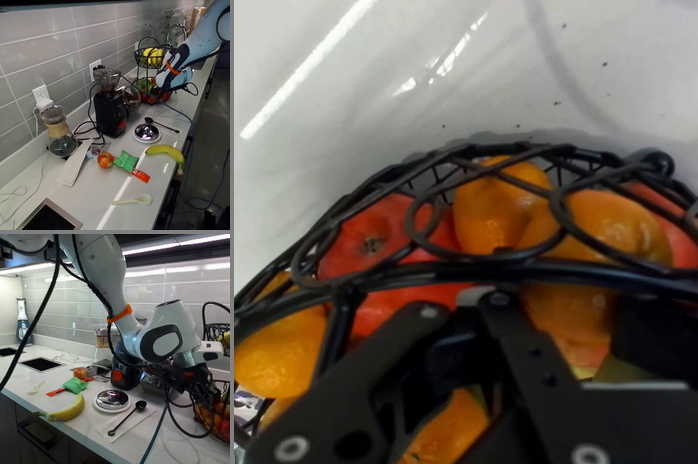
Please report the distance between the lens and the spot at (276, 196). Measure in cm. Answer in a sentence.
From the lens, the spot at (276, 196) is about 26.3 cm away.
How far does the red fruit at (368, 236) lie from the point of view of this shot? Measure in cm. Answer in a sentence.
The red fruit at (368, 236) lies at roughly 19.2 cm from the camera.
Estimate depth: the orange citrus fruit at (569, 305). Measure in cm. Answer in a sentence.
Measured from the camera, the orange citrus fruit at (569, 305) is 14.3 cm away.
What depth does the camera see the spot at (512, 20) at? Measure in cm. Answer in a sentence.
From the lens, the spot at (512, 20) is about 18.3 cm away.
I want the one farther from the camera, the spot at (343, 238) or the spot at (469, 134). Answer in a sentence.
In this photo, of the spot at (343, 238) and the spot at (469, 134), the more distant one is the spot at (469, 134).
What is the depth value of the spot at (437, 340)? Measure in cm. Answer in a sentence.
From where the picture was taken, the spot at (437, 340) is about 11.3 cm away.
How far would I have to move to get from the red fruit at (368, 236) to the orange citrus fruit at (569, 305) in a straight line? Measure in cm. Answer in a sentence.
The straight-line distance between the red fruit at (368, 236) and the orange citrus fruit at (569, 305) is 8.9 cm.
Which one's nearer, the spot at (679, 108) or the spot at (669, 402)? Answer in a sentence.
Depth-wise, of the spot at (679, 108) and the spot at (669, 402), the nearer is the spot at (669, 402).
